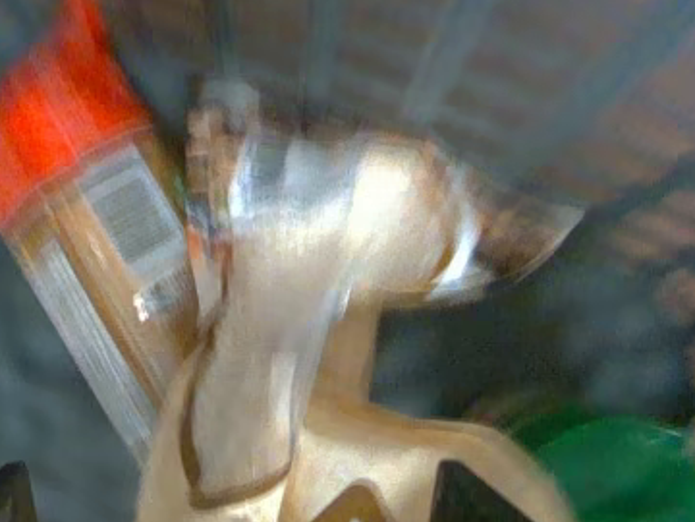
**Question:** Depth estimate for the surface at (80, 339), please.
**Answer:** The estimated depth of the surface at (80, 339) from the camera is 230 millimetres.

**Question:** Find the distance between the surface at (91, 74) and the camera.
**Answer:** The distance from the camera to the surface at (91, 74) comes out to 231 millimetres.

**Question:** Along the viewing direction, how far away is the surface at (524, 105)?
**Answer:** Looking through the camera, the surface at (524, 105) is about 193 millimetres away.

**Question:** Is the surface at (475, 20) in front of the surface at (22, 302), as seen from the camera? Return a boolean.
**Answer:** True

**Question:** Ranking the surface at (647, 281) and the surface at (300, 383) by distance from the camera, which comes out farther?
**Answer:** Checking the surface at (647, 281) against the surface at (300, 383), the farther from the camera turns out to be the surface at (647, 281).

